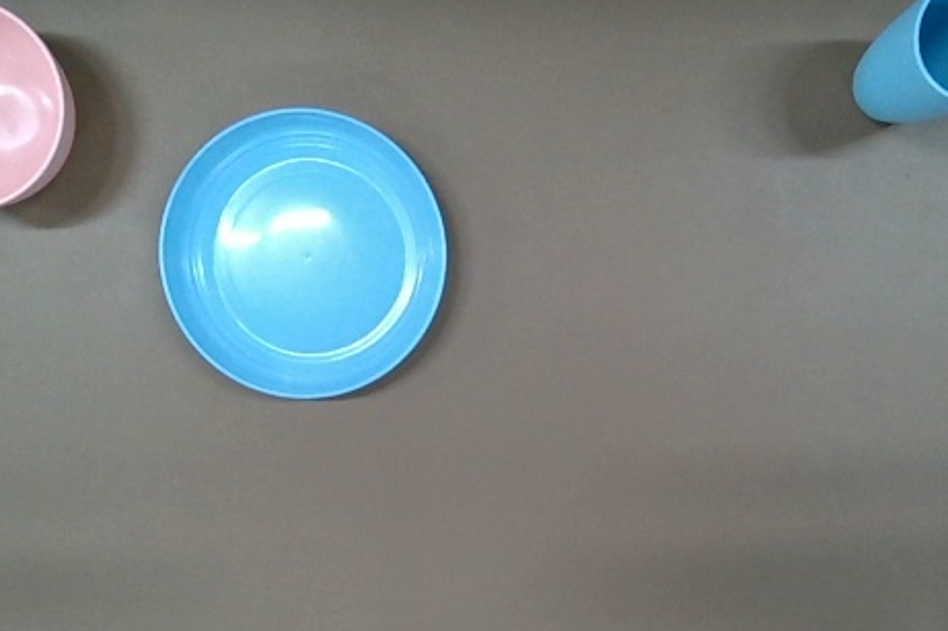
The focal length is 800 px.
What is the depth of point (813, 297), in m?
0.572
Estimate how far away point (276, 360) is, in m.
0.567
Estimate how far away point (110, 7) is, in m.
0.555
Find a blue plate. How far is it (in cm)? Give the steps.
Location: (305, 247)
Edge pixels: (303, 109), (303, 397)
Size in the image = 397 - 109 = 288 px
Real size ≈ 19.8 cm
Distance from the camera = focal length * real size / size in the image = 800 * 19.8 / 288 = 55.0 cm
